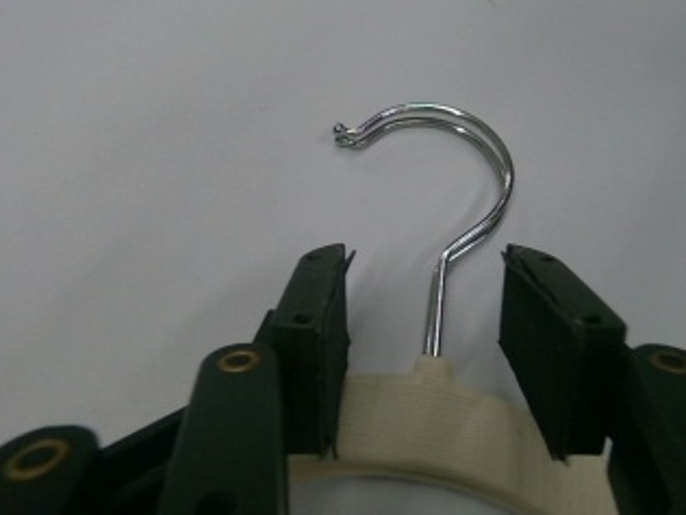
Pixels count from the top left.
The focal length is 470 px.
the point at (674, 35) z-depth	16.4 cm
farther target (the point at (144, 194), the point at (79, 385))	The point at (144, 194)
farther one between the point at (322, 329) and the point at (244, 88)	The point at (244, 88)
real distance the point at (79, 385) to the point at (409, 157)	10.5 cm
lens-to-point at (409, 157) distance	14.2 cm
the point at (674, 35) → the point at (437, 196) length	11.8 cm
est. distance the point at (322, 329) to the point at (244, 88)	10.8 cm
